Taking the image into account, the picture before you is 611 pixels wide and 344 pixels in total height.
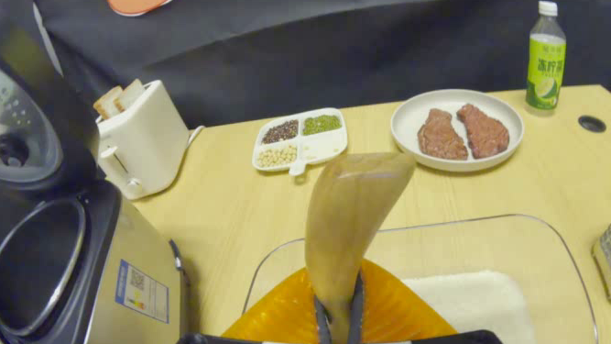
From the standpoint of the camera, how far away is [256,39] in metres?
0.592

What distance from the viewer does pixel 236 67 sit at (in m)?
0.639

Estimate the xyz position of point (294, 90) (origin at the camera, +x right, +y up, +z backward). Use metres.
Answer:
(-0.029, 0.219, -0.674)

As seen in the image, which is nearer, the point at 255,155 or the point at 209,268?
the point at 209,268

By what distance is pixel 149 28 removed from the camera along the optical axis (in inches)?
22.32

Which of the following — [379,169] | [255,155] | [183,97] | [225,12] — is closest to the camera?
[379,169]

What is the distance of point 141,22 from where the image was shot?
554 mm

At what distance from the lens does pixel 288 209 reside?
38.8 cm

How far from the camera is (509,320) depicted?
7.08 inches

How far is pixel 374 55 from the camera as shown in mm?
593

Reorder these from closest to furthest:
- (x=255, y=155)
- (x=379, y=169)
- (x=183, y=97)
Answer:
(x=379, y=169) < (x=255, y=155) < (x=183, y=97)

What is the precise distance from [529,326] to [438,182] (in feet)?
0.768

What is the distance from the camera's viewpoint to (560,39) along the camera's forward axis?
0.272 m

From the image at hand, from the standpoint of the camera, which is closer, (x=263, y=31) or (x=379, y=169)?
(x=379, y=169)

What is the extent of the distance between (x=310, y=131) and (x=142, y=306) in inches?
16.02

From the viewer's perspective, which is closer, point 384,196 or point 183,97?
point 384,196

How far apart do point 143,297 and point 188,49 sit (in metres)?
0.627

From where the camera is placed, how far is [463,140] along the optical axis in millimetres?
383

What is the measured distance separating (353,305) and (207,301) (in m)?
0.267

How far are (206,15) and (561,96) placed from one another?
787 mm

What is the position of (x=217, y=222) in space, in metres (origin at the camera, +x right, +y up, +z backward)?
(-0.126, -0.083, -0.403)

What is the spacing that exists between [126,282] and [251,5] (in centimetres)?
62.2

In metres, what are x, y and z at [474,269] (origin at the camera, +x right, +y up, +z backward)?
(0.162, -0.114, -0.240)
